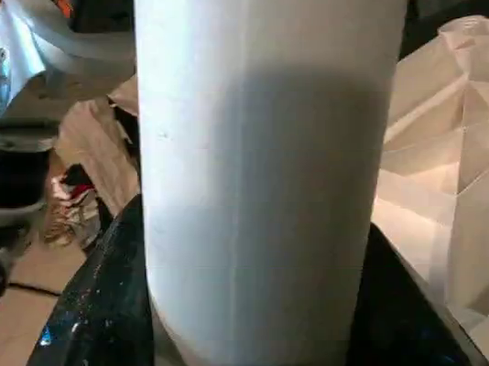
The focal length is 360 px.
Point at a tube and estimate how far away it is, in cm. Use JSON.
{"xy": [266, 188], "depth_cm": 5.3}
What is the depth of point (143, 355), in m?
0.069
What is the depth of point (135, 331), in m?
0.066
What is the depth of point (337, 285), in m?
0.062
